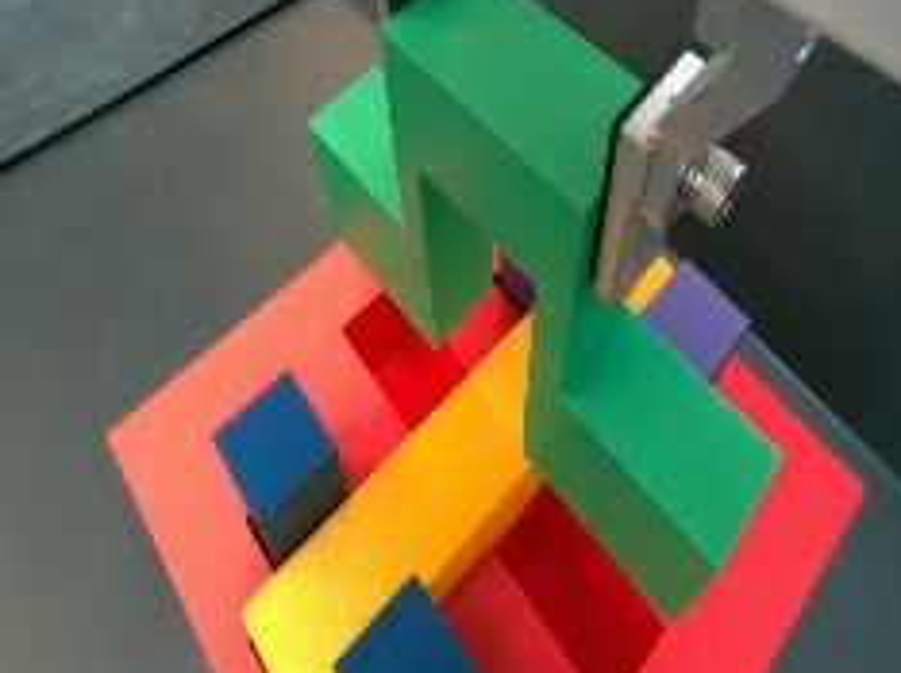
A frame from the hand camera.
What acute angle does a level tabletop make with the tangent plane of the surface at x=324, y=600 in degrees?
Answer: 1 degree.
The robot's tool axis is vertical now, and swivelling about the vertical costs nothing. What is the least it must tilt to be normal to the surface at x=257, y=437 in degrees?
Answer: 0 degrees.
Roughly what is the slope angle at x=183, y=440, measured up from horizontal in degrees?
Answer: 1 degree.
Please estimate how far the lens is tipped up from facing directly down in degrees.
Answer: 31 degrees.
